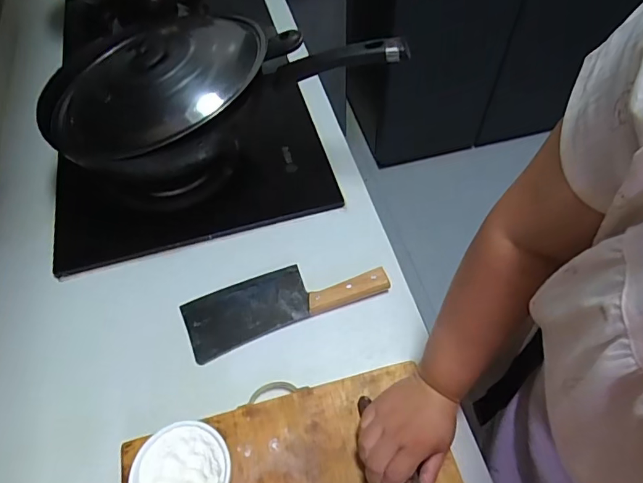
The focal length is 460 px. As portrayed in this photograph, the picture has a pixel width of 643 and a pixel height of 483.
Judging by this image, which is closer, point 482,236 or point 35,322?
point 482,236

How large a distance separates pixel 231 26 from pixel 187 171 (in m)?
0.215

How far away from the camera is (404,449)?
46.3cm

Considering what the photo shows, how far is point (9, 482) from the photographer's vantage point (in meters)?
0.522

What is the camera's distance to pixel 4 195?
778 millimetres

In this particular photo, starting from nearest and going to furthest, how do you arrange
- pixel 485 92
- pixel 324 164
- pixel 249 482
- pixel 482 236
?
pixel 482 236 < pixel 249 482 < pixel 324 164 < pixel 485 92

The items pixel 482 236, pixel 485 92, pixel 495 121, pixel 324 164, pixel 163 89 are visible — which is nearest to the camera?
pixel 482 236

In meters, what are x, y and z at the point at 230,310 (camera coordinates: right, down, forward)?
(-0.124, 0.094, 0.631)

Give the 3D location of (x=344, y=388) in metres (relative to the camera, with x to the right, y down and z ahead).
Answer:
(0.027, 0.173, 0.547)

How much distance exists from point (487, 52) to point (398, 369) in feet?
3.599

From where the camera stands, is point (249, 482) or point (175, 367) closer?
point (249, 482)

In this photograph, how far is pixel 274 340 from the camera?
0.608 meters

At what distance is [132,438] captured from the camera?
544 millimetres

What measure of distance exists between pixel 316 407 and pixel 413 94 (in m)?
1.040

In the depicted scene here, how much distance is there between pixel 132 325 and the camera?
626 mm

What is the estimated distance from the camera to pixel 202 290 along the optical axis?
65.2 cm

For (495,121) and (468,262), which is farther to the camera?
(495,121)

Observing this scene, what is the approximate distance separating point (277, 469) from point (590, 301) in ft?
1.194

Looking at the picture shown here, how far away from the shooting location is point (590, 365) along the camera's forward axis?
30.0cm

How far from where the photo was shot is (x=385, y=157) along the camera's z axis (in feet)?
5.509

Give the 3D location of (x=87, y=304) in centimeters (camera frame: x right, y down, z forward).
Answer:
(-32.2, 8.7, 63.7)

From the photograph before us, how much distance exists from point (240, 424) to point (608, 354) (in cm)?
39.1

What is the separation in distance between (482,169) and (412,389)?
1.557 m
